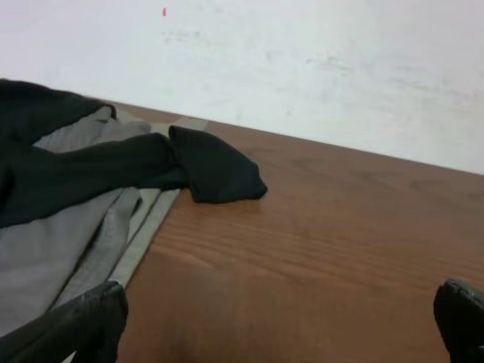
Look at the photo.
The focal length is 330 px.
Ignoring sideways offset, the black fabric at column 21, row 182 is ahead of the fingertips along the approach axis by 19 centimetres.
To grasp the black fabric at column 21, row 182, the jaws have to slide left.
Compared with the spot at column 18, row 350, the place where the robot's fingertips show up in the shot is higher.
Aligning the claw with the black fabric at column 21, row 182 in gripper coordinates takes 23 centimetres left and 6 centimetres down.
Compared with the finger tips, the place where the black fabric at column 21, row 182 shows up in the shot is higher.
